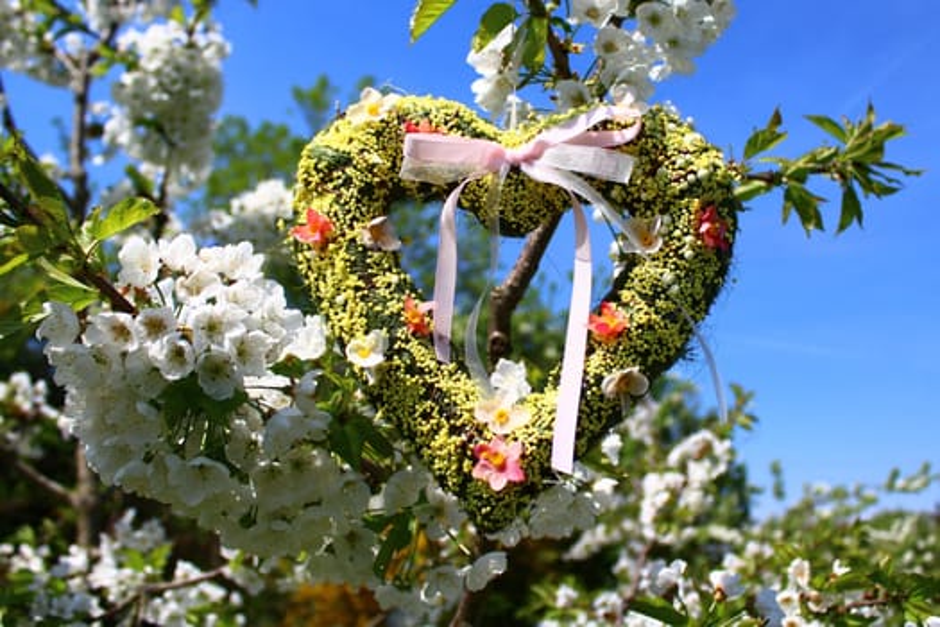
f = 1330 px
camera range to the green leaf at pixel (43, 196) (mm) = 771
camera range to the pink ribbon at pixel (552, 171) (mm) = 846
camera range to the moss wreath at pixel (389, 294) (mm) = 844
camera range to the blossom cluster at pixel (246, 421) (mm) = 791
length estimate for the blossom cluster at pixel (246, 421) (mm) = 293
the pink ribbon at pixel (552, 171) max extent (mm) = 207
